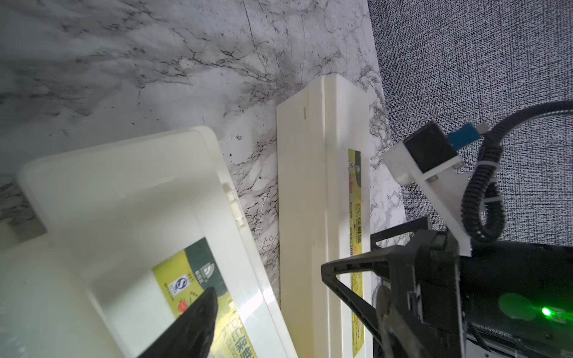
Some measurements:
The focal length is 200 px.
Left or right of the gripper: the yellow label seen at x=355, y=175?
right
After going 7 cm forward, am I still short of the yellow label seen at x=355, y=175? Write 1 for yes and 0 for no.
1
